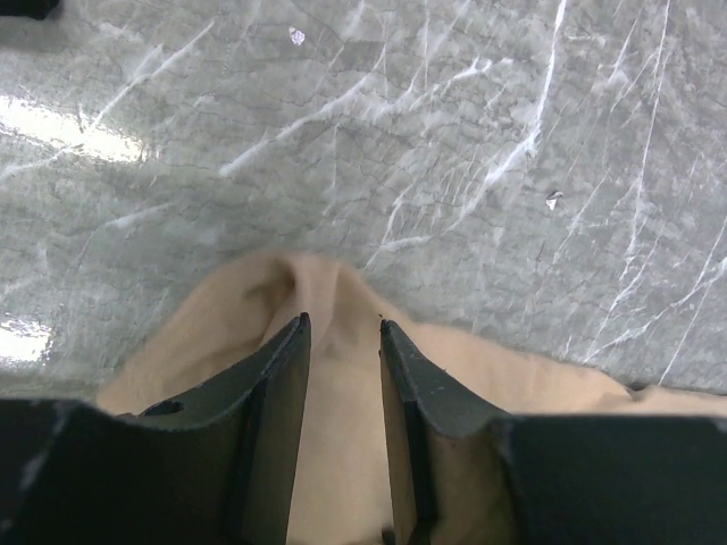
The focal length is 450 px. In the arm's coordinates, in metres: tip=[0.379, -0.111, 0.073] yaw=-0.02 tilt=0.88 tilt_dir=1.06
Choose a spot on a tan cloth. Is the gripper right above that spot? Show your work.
Tan cloth: at (248, 298)
Going straight down, the gripper lands at: (292, 302)
Gap right in the picture ≈ -0.017 m
Gap up in the picture ≈ 0.003 m
Picture right, in the arm's axes = (cos(yaw), sin(yaw)) = (cos(-0.02), sin(-0.02)) = (1.000, -0.020)
Picture up, in the arm's axes = (-sin(yaw), cos(yaw)) = (0.020, 1.000)
Move = gap right * picture right + gap up * picture up = -0.017 * (1.000, -0.020) + 0.003 * (0.020, 1.000) = (-0.017, 0.003) m
Goal = tip + move = (0.379, -0.111) + (-0.017, 0.003) = (0.362, -0.108) m
Length of the move = sqrt((-0.017)^2 + 0.003^2) = 0.017 m
Lined up (within 0.02 m)? 0.017 < 0.02, so yes
